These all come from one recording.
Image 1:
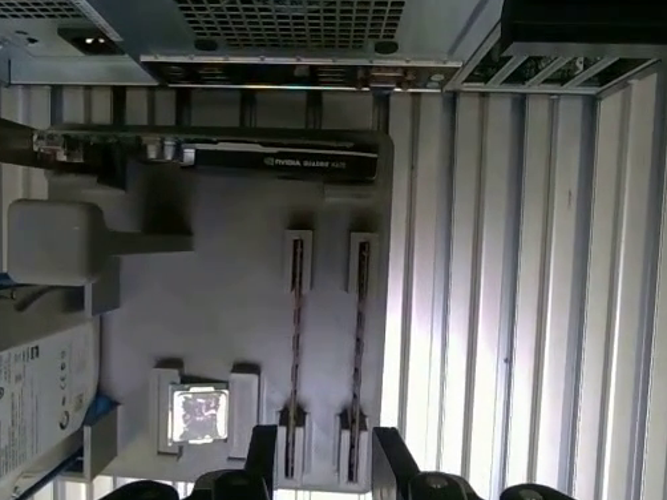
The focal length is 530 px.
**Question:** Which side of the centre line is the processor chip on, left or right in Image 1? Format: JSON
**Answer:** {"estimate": "left"}

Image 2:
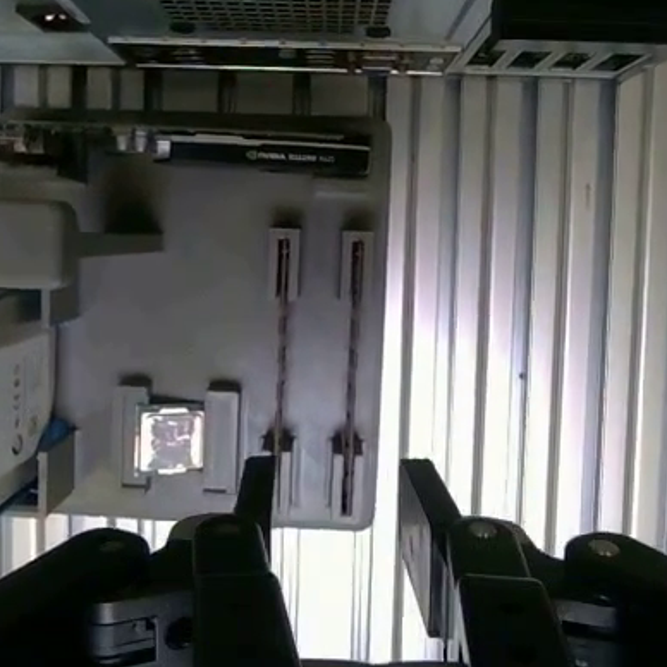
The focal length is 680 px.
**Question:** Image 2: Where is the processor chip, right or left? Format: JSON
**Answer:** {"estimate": "left"}

